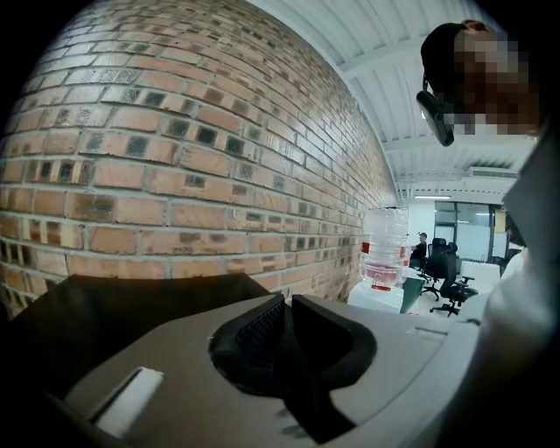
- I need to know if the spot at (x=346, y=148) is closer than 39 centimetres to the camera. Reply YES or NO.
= NO.
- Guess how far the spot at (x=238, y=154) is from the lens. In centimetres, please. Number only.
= 29.7
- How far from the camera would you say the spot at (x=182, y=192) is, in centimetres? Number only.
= 22.7
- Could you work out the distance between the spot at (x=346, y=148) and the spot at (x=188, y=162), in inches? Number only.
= 31.7
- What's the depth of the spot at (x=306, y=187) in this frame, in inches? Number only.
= 18.4
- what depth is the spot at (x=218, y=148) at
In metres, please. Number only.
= 0.263
